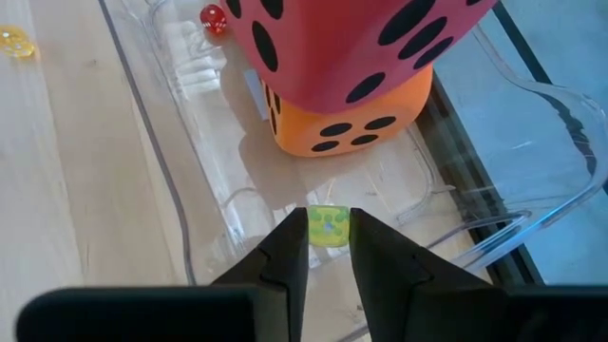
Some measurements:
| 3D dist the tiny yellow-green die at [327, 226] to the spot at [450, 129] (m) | 0.17 |
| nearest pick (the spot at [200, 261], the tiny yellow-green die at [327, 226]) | tiny yellow-green die at [327, 226] |
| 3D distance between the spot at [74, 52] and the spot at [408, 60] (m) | 0.23 |
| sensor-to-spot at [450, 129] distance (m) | 0.23 |
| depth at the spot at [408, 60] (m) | 0.11 |
